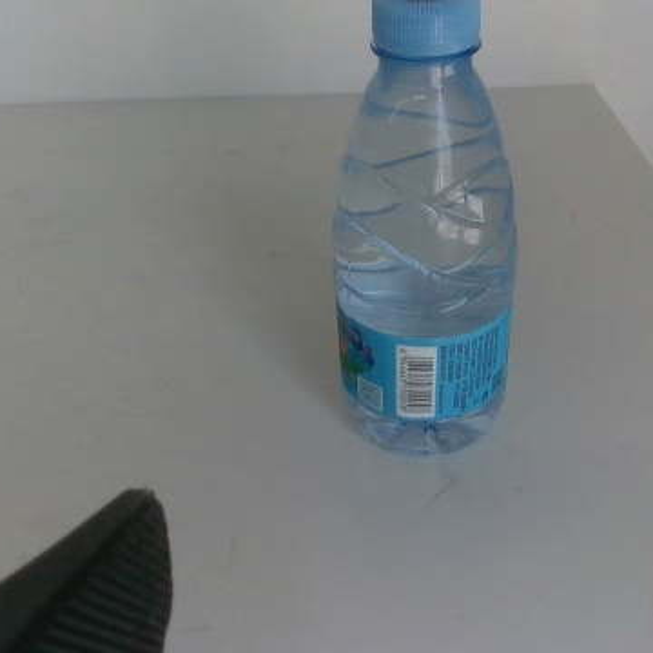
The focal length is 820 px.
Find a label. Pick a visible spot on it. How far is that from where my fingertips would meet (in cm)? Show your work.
Where the fingertips would meet: pixel (422, 543), depth ≈ 11.9 cm
Label: pixel (419, 380), depth ≈ 28.7 cm
Ahead = object depth - fingertip depth = 28.7 - 11.9 = 16.8 cm
Right of the fingertips ≈ 0.8 cm
Down from the fingertips ≈ -1.2 cm
Straight-line distance = √(ahead² + right² + down²) = √(16.8² + 0.8² + (-1.2)²) = 16.9 cm
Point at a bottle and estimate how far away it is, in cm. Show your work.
Location: (423, 218)
Opposite edges: (334, 227), (514, 227)
Size in the image = 514 - 334 = 180 px
Physical size ≈ 6.0 cm
Distance from the camera = focal length × physical size / size in the image = 820 × 6.0 / 180 = 27.3 cm
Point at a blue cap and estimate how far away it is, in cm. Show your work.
Location: (432, 37)
Opposite edges: (372, 29), (479, 29)
Size in the image = 479 - 372 = 107 px
Physical size ≈ 3.1 cm
Distance from the camera = focal length × physical size / size in the image = 820 × 3.1 / 107 = 23.8 cm
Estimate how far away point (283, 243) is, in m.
0.449
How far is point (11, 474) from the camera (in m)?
0.313
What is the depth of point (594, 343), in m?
0.381
